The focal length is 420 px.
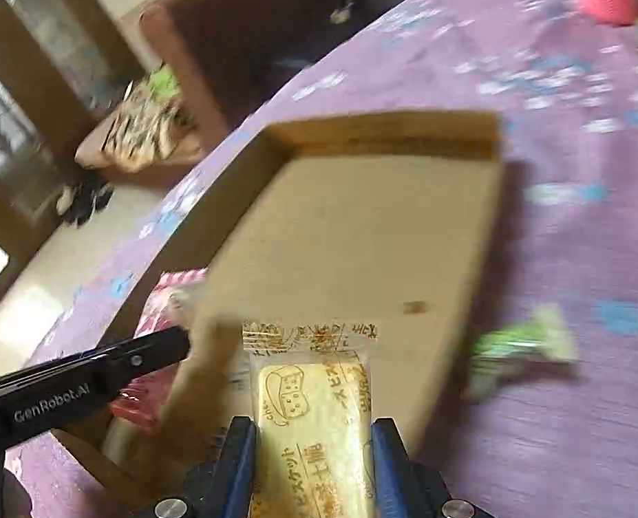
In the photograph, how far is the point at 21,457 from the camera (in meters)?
0.249

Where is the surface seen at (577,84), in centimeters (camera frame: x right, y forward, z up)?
(23.7, 31.8, 17.1)

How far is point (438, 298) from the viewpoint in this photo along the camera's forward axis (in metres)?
0.222

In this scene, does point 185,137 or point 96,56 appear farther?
point 96,56

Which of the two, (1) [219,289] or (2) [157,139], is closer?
(1) [219,289]

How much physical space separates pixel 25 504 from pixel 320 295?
19.8 centimetres

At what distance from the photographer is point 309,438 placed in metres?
0.113

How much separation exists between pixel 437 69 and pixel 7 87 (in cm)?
305.8

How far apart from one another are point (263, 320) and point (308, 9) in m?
1.587

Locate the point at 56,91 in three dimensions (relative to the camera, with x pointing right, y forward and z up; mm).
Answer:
(-1869, 2480, 1290)

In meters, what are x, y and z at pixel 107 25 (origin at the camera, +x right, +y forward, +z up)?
(-1.592, 2.627, 1.874)

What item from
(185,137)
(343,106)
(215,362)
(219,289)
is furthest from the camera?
(185,137)

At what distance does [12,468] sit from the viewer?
0.806 feet

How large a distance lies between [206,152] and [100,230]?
46.61 inches

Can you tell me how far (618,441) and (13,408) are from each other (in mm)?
239

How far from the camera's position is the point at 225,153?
0.427 metres

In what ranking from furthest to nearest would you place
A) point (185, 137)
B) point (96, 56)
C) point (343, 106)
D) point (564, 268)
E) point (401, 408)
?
point (96, 56)
point (185, 137)
point (343, 106)
point (564, 268)
point (401, 408)

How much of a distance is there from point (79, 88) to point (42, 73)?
33.5 cm

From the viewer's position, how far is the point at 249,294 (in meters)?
0.275

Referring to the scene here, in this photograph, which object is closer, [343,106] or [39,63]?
[343,106]

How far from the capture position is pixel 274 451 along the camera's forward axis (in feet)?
0.361

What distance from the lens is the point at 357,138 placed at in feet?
1.094

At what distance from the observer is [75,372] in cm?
12.9
